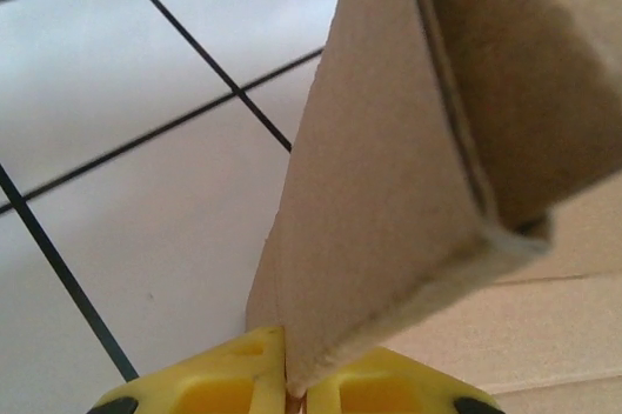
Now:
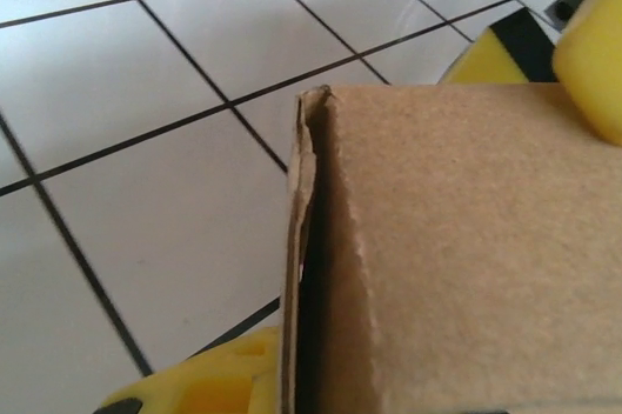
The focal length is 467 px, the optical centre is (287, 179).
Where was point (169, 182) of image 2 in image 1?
[175, 191]
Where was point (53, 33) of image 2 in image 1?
[29, 17]
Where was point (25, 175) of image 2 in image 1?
[9, 195]
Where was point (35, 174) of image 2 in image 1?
[19, 194]
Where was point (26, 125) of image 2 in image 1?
[6, 133]
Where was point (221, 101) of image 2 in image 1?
[229, 88]
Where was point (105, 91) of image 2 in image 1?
[94, 84]
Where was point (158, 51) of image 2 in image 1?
[151, 30]
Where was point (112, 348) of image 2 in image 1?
hidden
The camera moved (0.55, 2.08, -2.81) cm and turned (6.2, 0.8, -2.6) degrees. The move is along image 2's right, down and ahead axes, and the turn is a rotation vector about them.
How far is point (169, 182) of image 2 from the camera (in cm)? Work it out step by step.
Match in image 1: (175, 191)
Lens distortion: small
Without the rotation = (175, 191) rotated by (-6.2, -0.8, 2.6) degrees = (166, 237)
Parallax in y = 237 - 182 = 55 px
Pixels from centre = 237 - 179 = 58 px
Depth = (focal length · move down - pixels from centre · move ahead) / parallax = (467 · 2.08 - 58 · (-2.81)) / 55 = (971.36 - (-162.98)) / 55 = 1134.34 / 55 = 20.6 cm
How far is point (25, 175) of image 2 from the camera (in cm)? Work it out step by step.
Match in image 1: (9, 195)
Lens distortion: small
Without the rotation = (9, 195) rotated by (-6.2, -0.8, 2.6) degrees = (-4, 233)
Parallax in y = 233 - 175 = 58 px
Pixels from centre = 233 - 179 = 54 px
Depth = (focal length · move down - pixels from centre · move ahead) / parallax = (467 · 2.08 - 54 · (-2.81)) / 58 = (971.36 - (-151.74)) / 58 = 1123.1 / 58 = 19.4 cm
